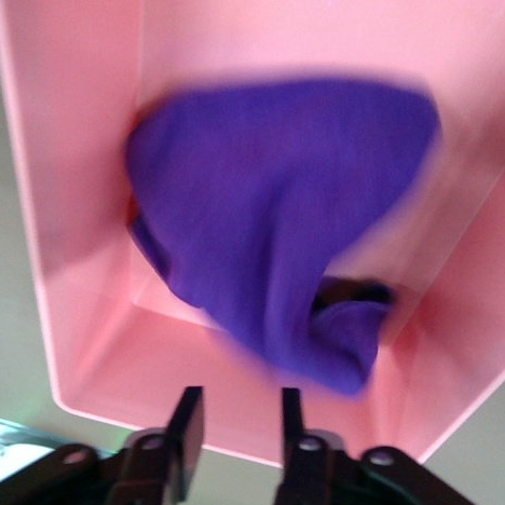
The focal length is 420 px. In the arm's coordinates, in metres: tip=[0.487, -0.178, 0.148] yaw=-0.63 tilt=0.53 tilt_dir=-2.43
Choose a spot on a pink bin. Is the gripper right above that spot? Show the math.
Pink bin: pixel (501, 243)
Where the gripper would land: (277, 243)
Offset right in the image ~ 0.125 m
Offset up in the image ~ 0.017 m
Image right, in the arm's axes = (cos(yaw), sin(yaw)) = (cos(-0.63), sin(-0.63)) = (0.808, -0.589)
Image up, in the arm's axes = (-sin(yaw), cos(yaw)) = (0.589, 0.808)
Move = offset right * image right + offset up * image up = 0.125 * (0.808, -0.589) + 0.017 * (0.589, 0.808) = (0.111, -0.060) m
Goal = tip + move = (0.487, -0.178) + (0.111, -0.060) = (0.598, -0.238) m
Length of the move = sqrt(0.111**2 + (-0.060)**2) = 0.126 m
Lined up (within 0.02 m)? 0.126 >= 0.02, so no
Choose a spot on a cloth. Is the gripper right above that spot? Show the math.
Cloth: pixel (259, 180)
Where the gripper would land: (277, 243)
Offset right in the image ~ -0.011 m
Offset up in the image ~ 0.039 m
Image right, in the arm's axes = (cos(yaw), sin(yaw)) = (cos(-0.63), sin(-0.63)) = (0.808, -0.589)
Image up, in the arm's axes = (-sin(yaw), cos(yaw)) = (0.589, 0.808)
Move = offset right * image right + offset up * image up = -0.011 * (0.808, -0.589) + 0.039 * (0.589, 0.808) = (0.014, 0.038) m
Goal = tip + move = (0.487, -0.178) + (0.014, 0.038) = (0.501, -0.140) m
Length of the move = sqrt(0.014**2 + 0.038**2) = 0.040 m
Lined up (within 0.02 m)? 0.040 >= 0.02, so no
